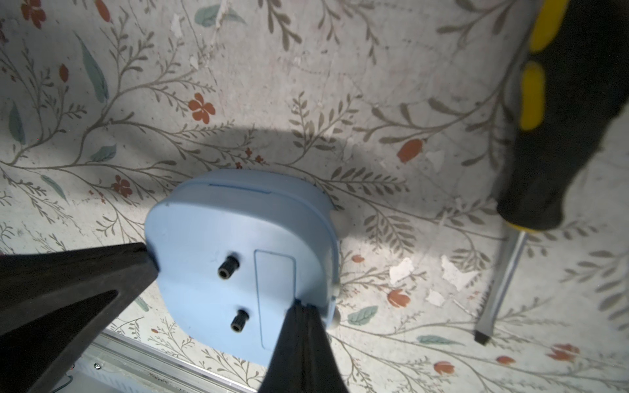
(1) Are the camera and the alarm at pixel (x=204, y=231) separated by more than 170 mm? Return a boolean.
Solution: false
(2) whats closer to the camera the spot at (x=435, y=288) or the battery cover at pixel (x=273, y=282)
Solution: the battery cover at pixel (x=273, y=282)
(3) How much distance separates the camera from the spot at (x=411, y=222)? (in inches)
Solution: 4.4 in
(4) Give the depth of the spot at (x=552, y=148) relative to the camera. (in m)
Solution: 0.067 m
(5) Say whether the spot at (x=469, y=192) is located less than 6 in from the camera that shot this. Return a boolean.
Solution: true
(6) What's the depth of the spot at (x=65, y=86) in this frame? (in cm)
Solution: 13.4 cm
